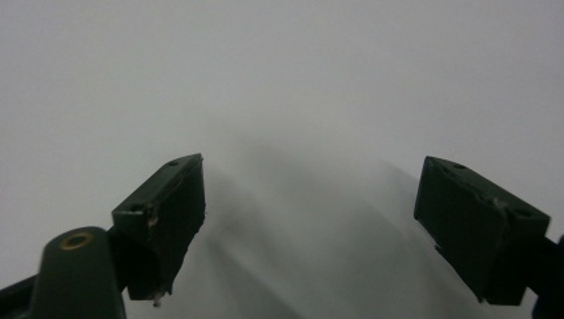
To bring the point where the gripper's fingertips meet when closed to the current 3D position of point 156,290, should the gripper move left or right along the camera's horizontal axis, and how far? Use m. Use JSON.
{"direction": "left", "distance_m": 0.038}

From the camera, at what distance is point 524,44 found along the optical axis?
18.7 cm

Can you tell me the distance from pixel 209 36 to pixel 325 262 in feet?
0.501

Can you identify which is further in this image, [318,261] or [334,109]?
[334,109]

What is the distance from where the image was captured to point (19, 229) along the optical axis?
4.53 inches

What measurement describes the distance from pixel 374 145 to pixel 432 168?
5.4cm

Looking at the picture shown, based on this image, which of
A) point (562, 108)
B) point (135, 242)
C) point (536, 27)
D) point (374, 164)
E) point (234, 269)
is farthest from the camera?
point (536, 27)

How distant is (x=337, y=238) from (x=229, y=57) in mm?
122

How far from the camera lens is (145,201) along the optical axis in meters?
0.064

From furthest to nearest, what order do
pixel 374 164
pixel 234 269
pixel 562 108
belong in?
pixel 562 108
pixel 374 164
pixel 234 269

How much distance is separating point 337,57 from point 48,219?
16.6 cm

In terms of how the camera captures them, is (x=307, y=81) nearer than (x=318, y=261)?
No

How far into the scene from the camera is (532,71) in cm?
17.2

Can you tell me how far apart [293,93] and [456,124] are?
0.285 ft

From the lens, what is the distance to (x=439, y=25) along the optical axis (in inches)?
7.73

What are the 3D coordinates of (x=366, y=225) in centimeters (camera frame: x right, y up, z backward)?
(3.5, -2.7, -11.9)

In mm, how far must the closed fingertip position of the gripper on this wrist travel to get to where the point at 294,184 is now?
17

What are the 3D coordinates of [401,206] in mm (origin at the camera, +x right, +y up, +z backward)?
(51, -20, -124)

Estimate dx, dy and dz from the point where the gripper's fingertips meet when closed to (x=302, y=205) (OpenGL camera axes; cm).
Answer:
(0.0, -1.3, -1.1)

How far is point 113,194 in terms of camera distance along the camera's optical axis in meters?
0.124

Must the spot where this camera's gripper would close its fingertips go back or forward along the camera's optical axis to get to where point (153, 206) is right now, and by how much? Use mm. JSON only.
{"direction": "back", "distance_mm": 48}

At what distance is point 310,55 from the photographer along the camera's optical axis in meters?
0.177

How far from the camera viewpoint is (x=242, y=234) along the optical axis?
0.116m

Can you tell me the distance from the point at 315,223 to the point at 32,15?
228 mm

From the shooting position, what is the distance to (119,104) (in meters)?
0.152

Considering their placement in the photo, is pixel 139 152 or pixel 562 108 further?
pixel 562 108

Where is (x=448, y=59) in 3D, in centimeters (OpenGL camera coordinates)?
(10.3, 6.2, -17.8)
